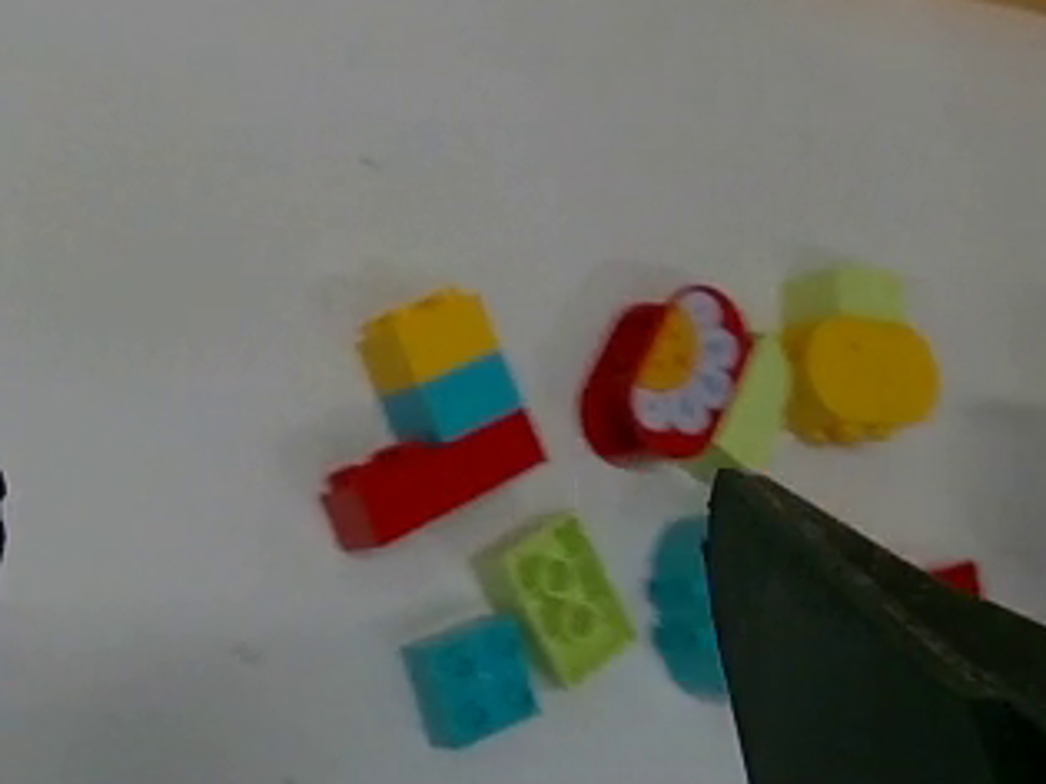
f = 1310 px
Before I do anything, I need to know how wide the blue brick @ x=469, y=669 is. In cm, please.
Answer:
3.5 cm
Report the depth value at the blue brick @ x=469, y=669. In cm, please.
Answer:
39.2 cm
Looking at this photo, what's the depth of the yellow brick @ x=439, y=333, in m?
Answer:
0.393 m
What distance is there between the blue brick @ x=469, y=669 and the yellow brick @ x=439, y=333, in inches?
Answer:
4.0 in
